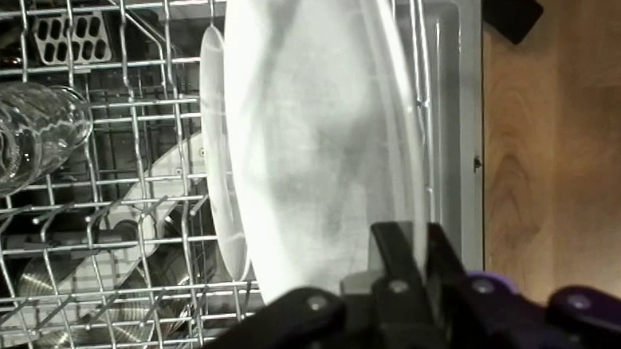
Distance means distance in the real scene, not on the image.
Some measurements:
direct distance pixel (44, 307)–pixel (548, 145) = 0.943 metres
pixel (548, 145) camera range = 1.147 metres
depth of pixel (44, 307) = 0.585 metres
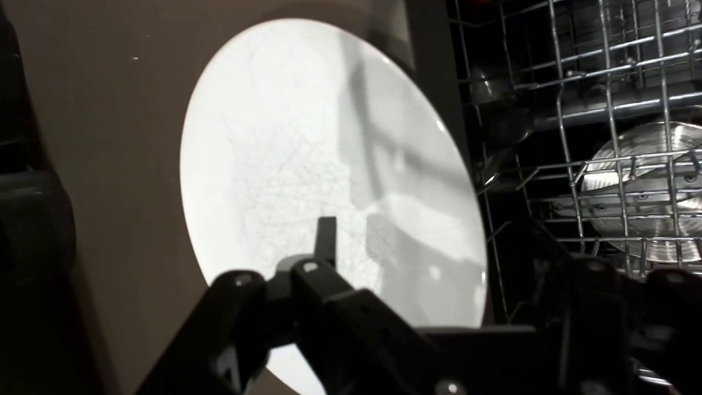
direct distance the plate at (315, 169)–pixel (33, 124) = 0.457 metres
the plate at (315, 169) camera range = 0.192 metres
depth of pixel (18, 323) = 0.547 metres
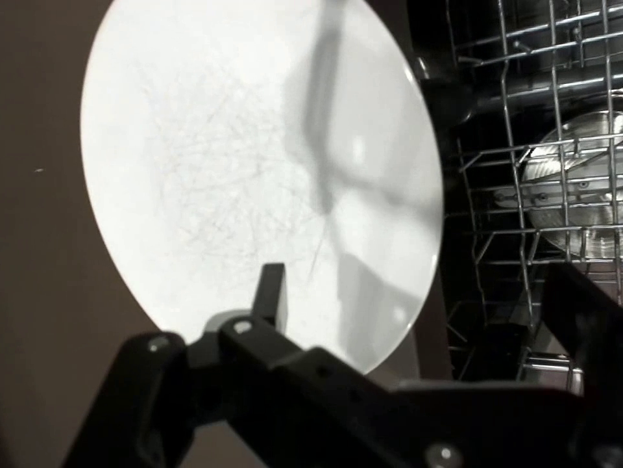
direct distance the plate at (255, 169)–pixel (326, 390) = 0.136 metres
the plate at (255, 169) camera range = 0.207 metres
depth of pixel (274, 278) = 0.143 metres
